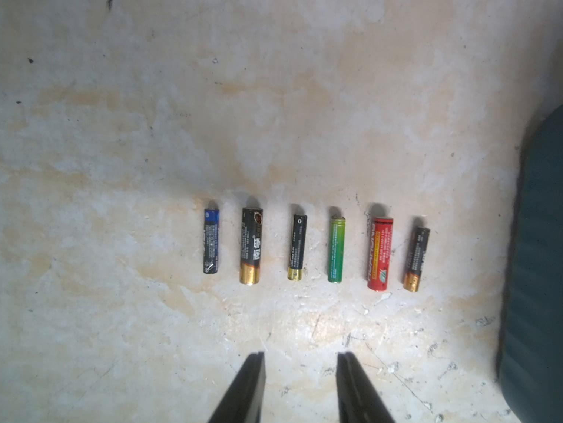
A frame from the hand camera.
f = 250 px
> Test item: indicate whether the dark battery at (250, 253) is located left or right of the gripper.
left
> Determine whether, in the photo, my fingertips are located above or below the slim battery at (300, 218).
below
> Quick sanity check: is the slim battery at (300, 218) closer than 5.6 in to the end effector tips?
yes
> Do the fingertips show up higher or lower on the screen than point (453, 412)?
higher
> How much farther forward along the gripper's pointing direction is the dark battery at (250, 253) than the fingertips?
3.0 in
